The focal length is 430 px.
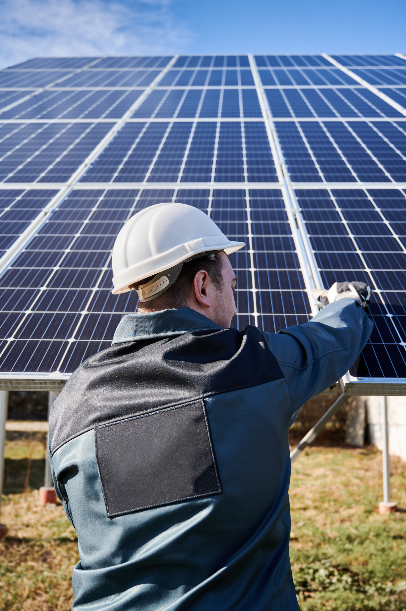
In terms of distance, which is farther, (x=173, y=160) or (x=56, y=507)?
(x=56, y=507)

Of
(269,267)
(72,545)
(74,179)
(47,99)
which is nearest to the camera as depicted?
(269,267)

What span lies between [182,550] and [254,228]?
10.3 ft

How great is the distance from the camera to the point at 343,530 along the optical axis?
679 cm

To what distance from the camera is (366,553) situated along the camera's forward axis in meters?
6.18

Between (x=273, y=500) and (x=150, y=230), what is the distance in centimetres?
148

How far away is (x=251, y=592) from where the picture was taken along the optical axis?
172cm

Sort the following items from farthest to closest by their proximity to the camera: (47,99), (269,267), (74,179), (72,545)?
1. (47,99)
2. (72,545)
3. (74,179)
4. (269,267)

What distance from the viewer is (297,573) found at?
5.88m

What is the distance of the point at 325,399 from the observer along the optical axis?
35.5 feet

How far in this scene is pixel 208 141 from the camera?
645 centimetres

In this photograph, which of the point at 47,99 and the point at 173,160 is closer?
the point at 173,160

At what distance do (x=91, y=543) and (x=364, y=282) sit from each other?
2.64 metres

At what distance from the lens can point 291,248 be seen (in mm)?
3947

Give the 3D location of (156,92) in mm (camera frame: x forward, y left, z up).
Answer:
(9469, 1028, 4693)

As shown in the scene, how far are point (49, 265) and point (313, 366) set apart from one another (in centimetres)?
276

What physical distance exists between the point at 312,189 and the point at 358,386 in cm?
281

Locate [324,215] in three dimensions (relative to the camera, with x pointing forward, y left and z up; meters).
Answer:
(4.35, -1.23, 0.91)

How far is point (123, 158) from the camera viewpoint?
233 inches

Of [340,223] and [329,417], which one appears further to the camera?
[329,417]

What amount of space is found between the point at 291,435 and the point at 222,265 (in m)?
9.28

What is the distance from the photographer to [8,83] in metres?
10.8

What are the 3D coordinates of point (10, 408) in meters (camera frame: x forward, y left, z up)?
(12.33, 5.54, -2.96)
